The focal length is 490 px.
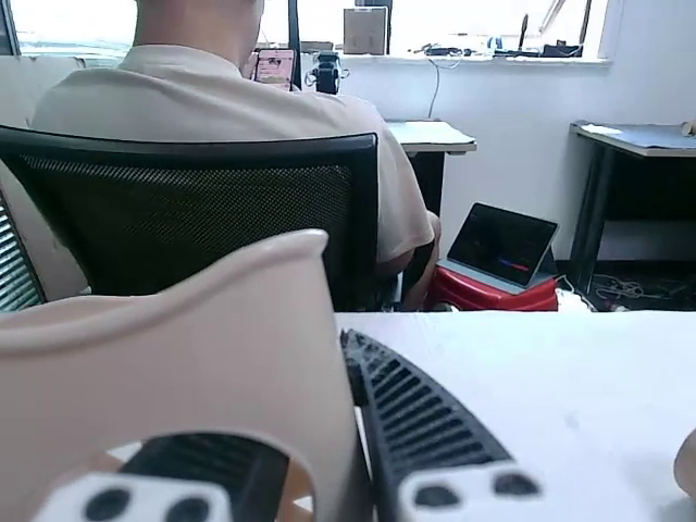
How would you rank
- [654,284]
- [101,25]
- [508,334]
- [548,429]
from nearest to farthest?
[548,429] → [508,334] → [101,25] → [654,284]

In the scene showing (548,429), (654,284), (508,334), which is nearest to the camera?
(548,429)

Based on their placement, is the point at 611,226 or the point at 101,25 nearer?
the point at 101,25

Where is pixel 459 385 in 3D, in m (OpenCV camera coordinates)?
(0.088, 0.100, 0.370)

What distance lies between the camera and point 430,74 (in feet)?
5.822

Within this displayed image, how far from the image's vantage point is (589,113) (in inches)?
72.66

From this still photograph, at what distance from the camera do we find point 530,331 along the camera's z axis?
0.429 meters

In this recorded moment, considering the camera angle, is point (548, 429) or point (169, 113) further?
point (169, 113)

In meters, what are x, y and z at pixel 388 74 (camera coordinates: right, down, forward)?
(0.169, -0.636, 1.771)

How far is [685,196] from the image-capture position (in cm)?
193.2

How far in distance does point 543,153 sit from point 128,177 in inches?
69.11

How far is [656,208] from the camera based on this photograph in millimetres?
1950

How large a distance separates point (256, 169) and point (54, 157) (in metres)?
0.192

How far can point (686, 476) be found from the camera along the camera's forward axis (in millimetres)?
259

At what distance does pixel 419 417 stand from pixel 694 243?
7.975 ft

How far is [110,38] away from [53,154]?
1256 millimetres

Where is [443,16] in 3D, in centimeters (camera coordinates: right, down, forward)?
(36.3, -84.1, 177.4)

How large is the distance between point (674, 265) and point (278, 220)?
7.320ft

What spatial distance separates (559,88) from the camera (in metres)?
1.805

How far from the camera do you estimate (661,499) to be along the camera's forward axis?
27.8 cm

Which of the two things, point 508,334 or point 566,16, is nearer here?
point 508,334

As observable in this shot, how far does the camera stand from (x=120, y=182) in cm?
47.3

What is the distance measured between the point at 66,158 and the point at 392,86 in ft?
4.856
